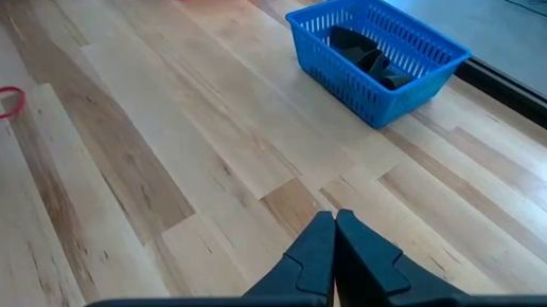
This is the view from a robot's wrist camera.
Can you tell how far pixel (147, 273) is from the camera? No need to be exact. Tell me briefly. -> Depth: 236 mm.
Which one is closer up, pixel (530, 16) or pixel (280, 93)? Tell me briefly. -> Going with pixel (280, 93).
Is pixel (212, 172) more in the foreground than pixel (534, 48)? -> Yes.
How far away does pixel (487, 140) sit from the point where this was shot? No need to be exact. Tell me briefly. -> Estimated at 312 mm.
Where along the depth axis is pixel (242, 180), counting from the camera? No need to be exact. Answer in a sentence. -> I'd estimate 286 mm.
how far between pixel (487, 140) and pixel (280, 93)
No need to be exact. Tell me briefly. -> Roughly 208 mm in a straight line.
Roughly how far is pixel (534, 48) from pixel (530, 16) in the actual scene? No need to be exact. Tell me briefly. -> Somewhere around 420 mm.
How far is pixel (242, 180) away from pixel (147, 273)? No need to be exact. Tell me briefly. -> roughly 97 mm
